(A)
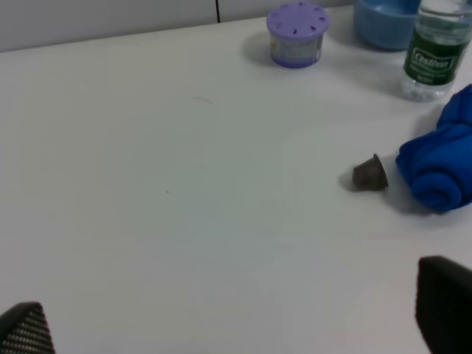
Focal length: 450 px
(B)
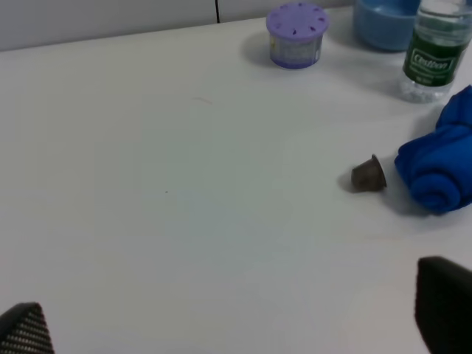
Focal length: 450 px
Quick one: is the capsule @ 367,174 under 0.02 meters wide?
No
